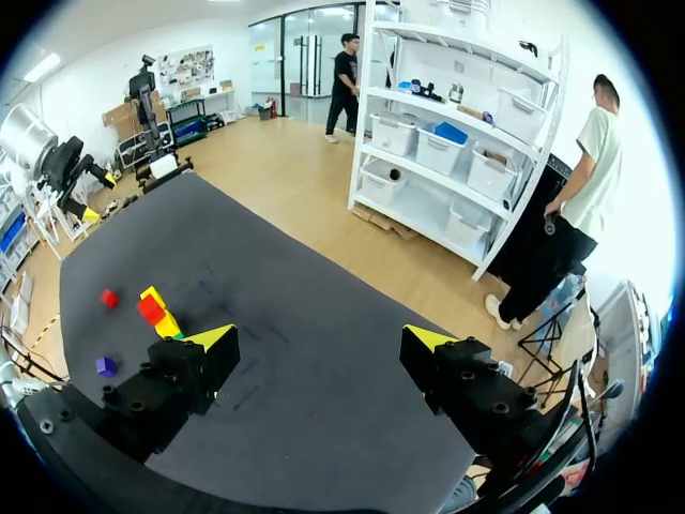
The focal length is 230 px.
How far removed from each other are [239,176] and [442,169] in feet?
6.09

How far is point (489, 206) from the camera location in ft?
3.37

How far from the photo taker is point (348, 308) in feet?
1.30

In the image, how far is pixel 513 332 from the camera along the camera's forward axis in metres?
1.02

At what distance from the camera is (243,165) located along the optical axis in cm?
225.7

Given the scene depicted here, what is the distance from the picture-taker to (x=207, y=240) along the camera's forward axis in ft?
1.63

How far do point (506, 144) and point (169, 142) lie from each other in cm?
393.1

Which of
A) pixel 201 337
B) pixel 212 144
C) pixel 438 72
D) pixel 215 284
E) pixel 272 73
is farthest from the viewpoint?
pixel 272 73

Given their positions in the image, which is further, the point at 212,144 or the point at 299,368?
the point at 212,144

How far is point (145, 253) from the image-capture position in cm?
45.4

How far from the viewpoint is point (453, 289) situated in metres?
1.27

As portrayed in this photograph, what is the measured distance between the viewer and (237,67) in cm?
285.6

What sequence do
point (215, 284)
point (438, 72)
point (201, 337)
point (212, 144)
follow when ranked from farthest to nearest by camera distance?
point (212, 144)
point (438, 72)
point (215, 284)
point (201, 337)

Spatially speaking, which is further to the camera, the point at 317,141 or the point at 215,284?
the point at 317,141

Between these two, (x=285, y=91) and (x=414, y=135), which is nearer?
(x=414, y=135)

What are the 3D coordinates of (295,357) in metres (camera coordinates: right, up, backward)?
(-0.051, -0.172, -0.330)

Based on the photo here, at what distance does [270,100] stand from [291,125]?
2.948 ft

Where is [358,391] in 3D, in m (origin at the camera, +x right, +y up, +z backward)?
(0.046, -0.216, -0.294)

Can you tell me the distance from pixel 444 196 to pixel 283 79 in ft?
10.82

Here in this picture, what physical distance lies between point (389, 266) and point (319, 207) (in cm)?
74.3

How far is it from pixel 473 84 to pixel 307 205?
159.0 cm

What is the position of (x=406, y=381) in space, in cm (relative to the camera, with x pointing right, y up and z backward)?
(12.5, -21.2, -30.2)

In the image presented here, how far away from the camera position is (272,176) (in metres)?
2.10
